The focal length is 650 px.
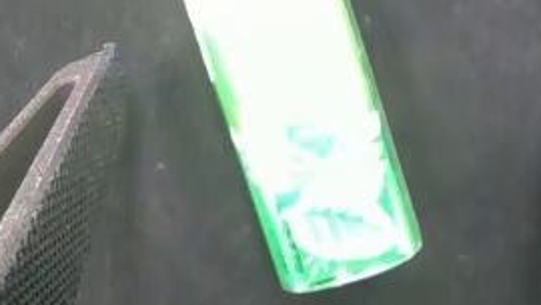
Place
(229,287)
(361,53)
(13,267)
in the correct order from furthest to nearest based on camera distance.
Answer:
(229,287), (361,53), (13,267)

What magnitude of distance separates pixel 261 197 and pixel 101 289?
0.045 m

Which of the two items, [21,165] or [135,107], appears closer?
[21,165]

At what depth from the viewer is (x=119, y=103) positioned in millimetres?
132

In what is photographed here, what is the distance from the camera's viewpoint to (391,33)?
131 mm

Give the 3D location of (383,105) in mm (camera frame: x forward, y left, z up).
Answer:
(134, -24, 10)

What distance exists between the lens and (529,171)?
0.136 metres

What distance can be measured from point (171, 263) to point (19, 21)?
0.193ft

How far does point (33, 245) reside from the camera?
0.095 meters

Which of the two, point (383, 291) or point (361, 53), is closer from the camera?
point (361, 53)

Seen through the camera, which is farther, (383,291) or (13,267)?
(383,291)

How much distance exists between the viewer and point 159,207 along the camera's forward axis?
14.0cm

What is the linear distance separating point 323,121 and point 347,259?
27 mm

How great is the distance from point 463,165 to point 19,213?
8.7 centimetres

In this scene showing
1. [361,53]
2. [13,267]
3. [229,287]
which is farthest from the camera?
[229,287]

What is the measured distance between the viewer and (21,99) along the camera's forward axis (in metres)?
0.135

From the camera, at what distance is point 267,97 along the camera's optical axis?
11.9cm

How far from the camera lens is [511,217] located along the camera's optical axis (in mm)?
139

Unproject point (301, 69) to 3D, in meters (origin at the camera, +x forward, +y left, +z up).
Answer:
(0.118, -0.006, 0.015)

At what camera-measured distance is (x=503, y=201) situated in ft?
0.453

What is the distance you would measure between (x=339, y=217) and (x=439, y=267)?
0.110ft

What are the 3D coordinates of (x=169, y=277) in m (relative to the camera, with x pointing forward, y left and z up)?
(0.143, 0.021, -0.027)

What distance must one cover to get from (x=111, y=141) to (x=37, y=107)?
0.019 meters
